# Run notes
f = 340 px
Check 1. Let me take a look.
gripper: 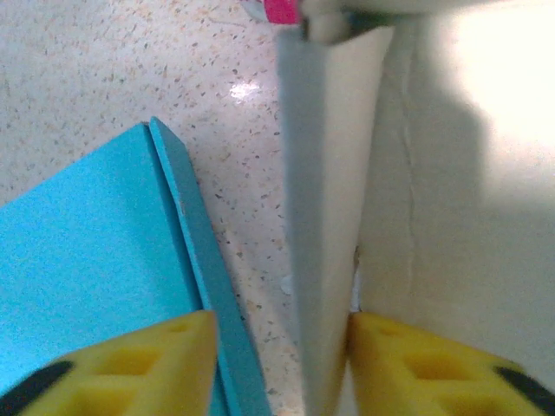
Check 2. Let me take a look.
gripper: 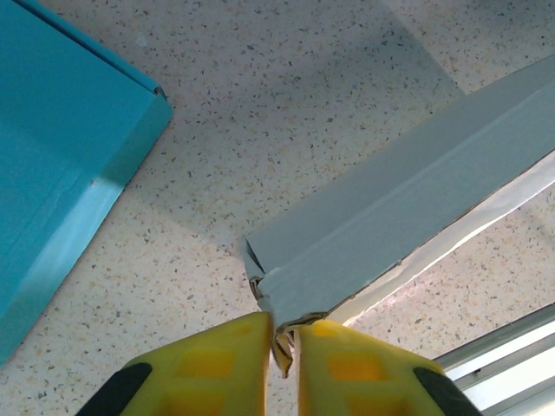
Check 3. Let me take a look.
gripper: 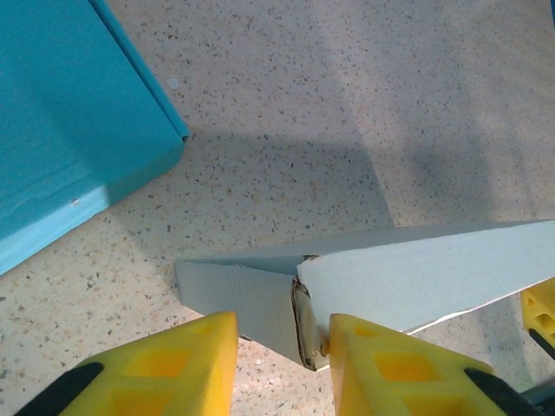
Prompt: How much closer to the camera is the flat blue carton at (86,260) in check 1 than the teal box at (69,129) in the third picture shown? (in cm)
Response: 2.3 cm

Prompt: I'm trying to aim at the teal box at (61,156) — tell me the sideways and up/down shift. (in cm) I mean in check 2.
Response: left: 12.5 cm, then up: 1.2 cm

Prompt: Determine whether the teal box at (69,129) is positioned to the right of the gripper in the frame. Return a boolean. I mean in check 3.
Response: false

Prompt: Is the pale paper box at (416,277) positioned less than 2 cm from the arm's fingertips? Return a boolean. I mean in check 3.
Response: false

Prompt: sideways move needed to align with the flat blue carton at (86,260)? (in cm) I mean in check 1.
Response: left: 7.8 cm

